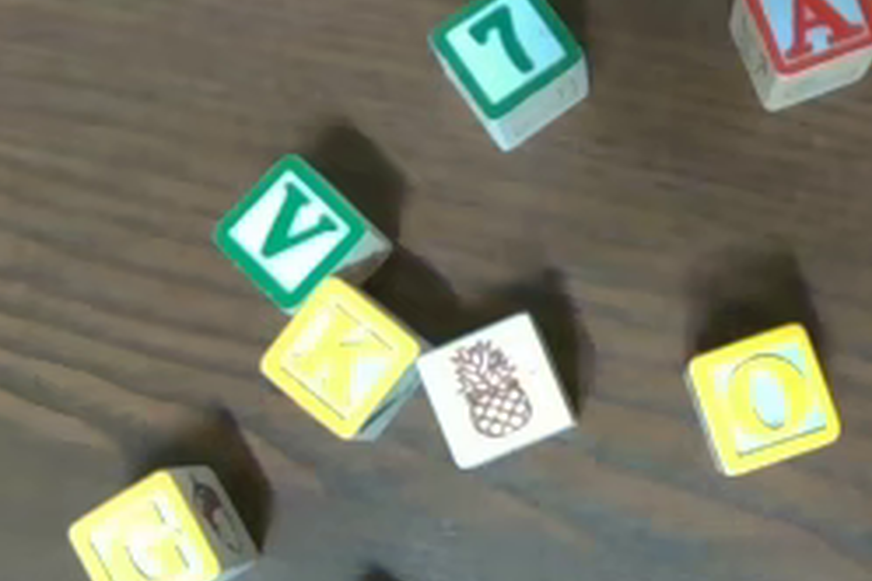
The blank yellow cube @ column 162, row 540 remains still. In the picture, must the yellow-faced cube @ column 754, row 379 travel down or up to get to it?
down
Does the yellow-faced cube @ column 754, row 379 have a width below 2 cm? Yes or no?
no
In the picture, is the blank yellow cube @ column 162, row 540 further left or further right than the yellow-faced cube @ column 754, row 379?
left
